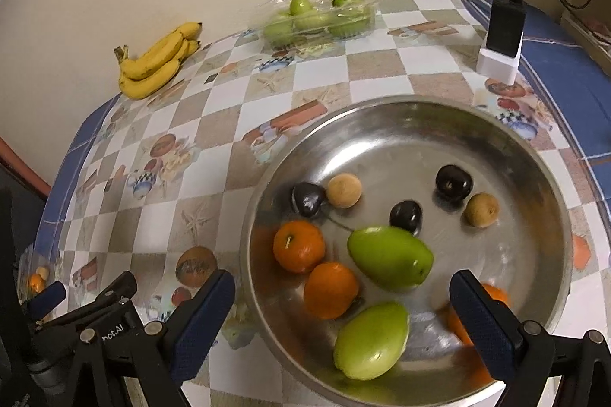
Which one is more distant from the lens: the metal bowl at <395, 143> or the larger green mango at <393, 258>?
The metal bowl is more distant.
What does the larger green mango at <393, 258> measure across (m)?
Close to 0.037 m.
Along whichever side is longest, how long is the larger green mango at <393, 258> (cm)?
Probably 5.3 cm.
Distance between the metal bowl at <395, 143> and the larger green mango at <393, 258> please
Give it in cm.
Approximately 11.1 cm.
